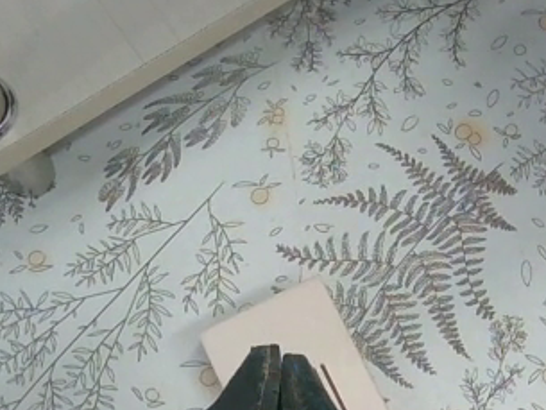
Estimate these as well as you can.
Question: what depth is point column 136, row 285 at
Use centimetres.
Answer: approximately 32.2 cm

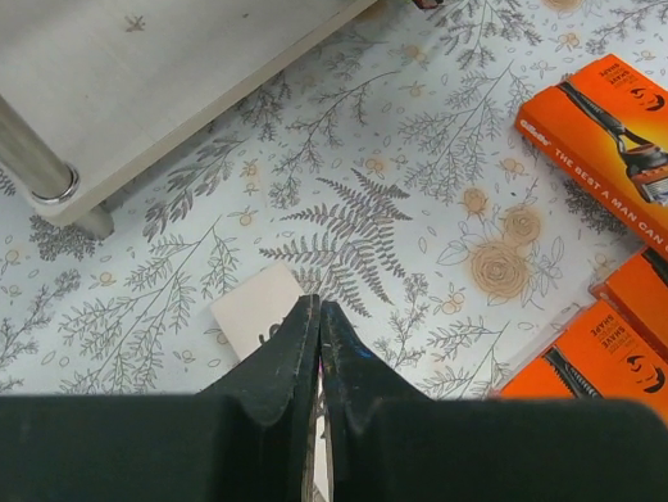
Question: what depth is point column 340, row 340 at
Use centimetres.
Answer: approximately 10.7 cm

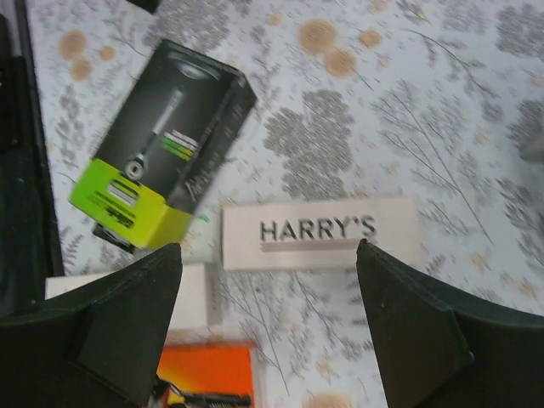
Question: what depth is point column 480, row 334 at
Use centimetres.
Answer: approximately 6.1 cm

